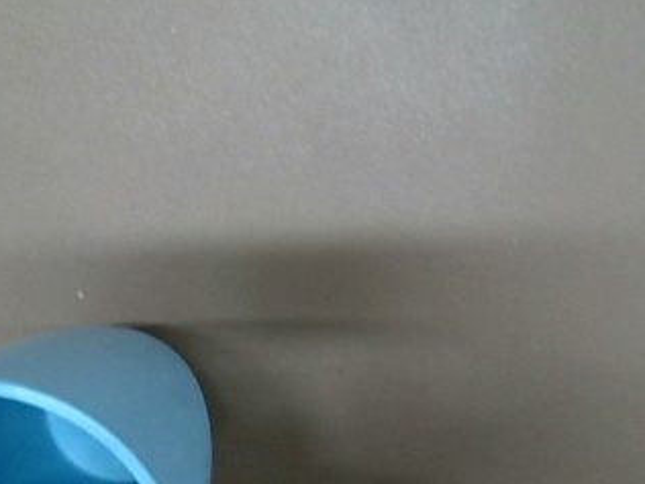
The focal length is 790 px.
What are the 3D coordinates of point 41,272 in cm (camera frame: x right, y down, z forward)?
(-8.6, 0.9, 23.8)

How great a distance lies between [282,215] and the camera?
0.237 meters

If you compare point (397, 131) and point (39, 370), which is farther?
point (397, 131)

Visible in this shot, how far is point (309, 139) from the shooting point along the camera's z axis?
234 millimetres

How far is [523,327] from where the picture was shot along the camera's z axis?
24.2 centimetres

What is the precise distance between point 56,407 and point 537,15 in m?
0.169

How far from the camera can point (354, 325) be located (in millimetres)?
241

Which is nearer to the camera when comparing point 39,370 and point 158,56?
point 39,370

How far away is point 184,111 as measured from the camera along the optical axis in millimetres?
233

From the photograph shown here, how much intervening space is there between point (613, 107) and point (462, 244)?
57 mm

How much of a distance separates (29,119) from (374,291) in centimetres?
11.5

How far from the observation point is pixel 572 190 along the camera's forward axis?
9.32 inches

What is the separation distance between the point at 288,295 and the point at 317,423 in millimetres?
42

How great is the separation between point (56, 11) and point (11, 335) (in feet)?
0.324

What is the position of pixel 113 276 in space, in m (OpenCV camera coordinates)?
(-0.064, 0.011, 0.238)

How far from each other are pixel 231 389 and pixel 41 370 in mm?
90

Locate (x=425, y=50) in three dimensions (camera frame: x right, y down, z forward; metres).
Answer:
(0.029, -0.054, 0.231)

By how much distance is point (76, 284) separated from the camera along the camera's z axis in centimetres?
23.8

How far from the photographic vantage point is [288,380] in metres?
0.243

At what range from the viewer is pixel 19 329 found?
0.240 meters
